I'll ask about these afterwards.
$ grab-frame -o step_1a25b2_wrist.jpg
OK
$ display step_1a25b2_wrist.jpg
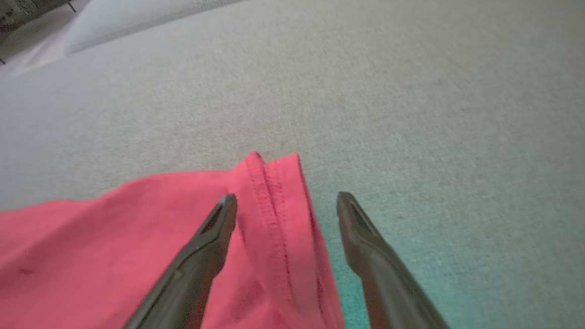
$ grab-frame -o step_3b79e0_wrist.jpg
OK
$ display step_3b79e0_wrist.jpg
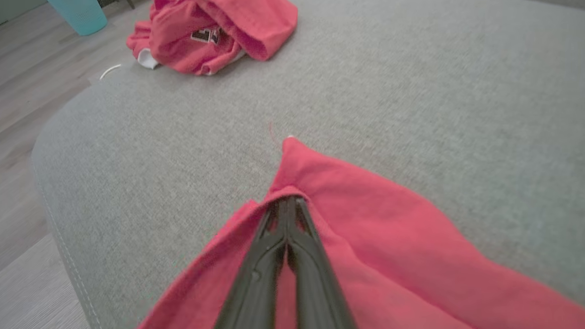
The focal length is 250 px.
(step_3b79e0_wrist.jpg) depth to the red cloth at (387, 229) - 10 cm
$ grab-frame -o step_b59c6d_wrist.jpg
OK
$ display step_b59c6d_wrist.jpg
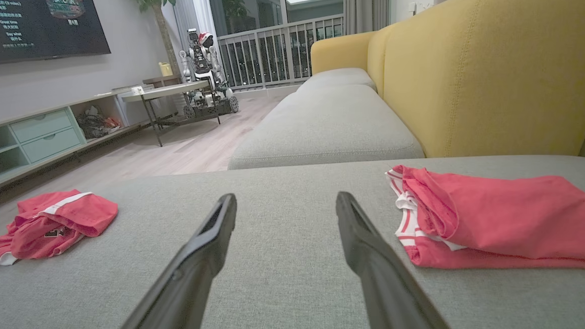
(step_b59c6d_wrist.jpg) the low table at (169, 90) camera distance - 221 cm
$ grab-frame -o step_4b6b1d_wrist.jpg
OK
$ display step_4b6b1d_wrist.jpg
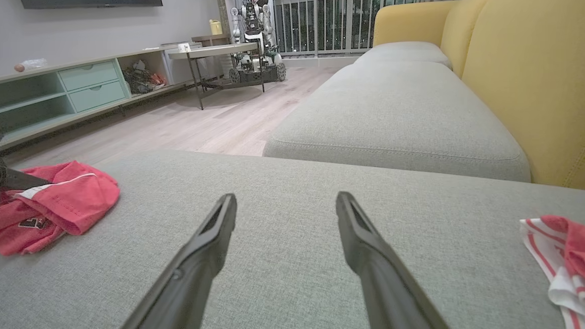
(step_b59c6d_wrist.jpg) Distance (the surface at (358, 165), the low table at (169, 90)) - 223 cm
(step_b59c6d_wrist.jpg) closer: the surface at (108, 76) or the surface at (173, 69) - the surface at (108, 76)
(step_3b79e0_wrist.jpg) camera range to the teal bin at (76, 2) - 128 cm
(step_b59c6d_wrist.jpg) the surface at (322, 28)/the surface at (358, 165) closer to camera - the surface at (358, 165)
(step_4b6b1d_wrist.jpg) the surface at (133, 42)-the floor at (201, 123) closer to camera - the floor at (201, 123)
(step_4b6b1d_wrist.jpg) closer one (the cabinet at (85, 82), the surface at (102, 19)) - the cabinet at (85, 82)
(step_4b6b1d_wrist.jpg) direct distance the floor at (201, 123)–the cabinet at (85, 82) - 91 cm
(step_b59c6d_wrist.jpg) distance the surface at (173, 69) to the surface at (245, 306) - 379 cm
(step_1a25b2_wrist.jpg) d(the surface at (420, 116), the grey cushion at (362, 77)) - 5 cm
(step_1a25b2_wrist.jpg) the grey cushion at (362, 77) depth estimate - 20 cm
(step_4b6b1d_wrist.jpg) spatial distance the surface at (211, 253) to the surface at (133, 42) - 298 cm
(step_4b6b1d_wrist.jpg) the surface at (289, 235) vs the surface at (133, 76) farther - the surface at (133, 76)
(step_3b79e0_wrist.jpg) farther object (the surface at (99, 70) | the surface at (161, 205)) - the surface at (99, 70)
